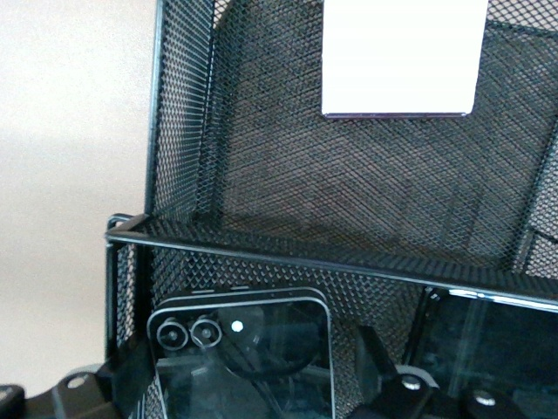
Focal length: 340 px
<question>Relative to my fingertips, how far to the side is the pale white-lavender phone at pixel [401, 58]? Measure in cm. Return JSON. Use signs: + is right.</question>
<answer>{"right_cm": 6.9}</answer>
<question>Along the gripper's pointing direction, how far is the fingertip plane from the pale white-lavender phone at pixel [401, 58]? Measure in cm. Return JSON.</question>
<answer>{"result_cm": 1.2}</answer>
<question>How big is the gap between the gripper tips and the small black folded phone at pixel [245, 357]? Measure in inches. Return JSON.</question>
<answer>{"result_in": 1.1}</answer>
